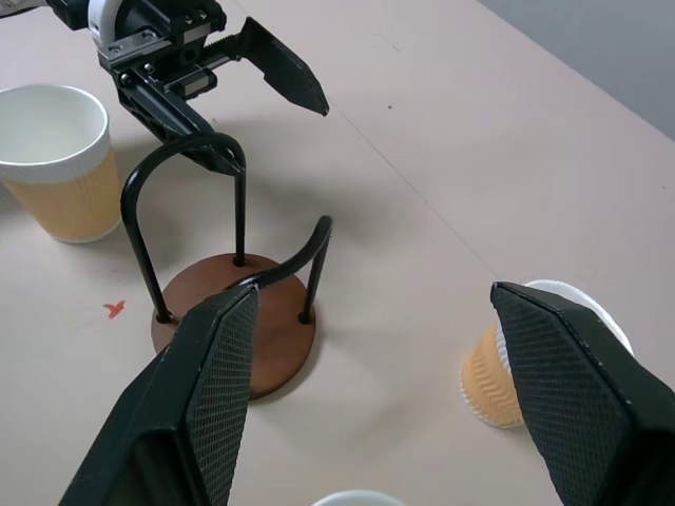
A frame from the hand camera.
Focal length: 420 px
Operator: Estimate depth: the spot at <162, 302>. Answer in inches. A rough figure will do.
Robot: about 10 in
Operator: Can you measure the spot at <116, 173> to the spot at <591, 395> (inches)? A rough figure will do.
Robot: about 11 in
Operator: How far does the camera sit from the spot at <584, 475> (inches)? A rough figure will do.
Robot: about 3 in
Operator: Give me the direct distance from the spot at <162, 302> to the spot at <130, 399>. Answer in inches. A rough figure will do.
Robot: about 8 in
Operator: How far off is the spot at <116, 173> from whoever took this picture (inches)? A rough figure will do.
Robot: about 11 in
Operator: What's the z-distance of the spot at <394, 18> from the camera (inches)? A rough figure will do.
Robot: about 21 in
